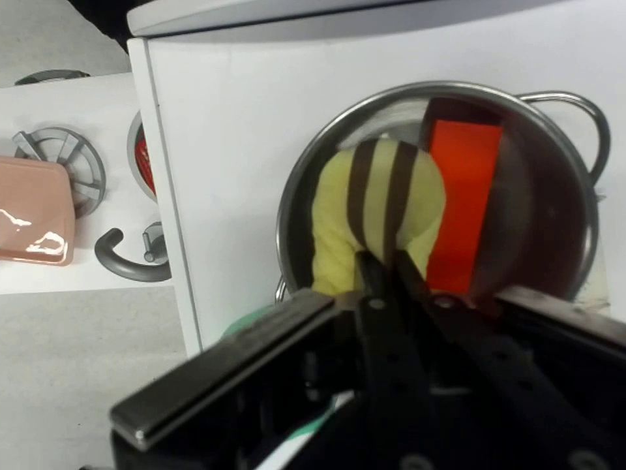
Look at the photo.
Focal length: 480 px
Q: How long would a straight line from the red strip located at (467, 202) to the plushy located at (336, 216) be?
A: 6.0 cm
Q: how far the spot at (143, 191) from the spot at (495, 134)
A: 56.0 cm
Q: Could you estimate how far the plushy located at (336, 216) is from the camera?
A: 17.4 cm
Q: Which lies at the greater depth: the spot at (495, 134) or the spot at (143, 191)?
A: the spot at (143, 191)
